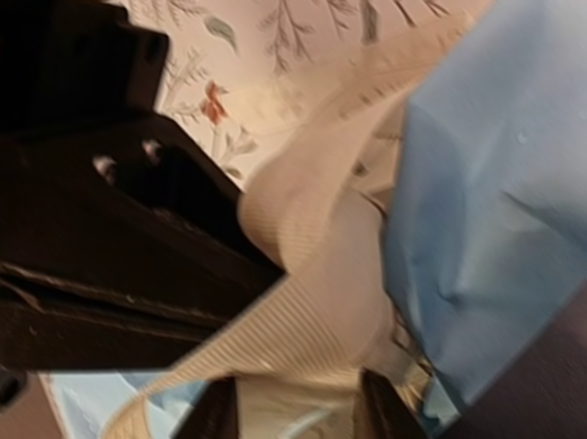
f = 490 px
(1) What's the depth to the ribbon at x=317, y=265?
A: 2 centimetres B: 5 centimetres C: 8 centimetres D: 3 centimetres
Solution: C
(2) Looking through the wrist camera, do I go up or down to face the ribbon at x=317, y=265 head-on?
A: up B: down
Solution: A
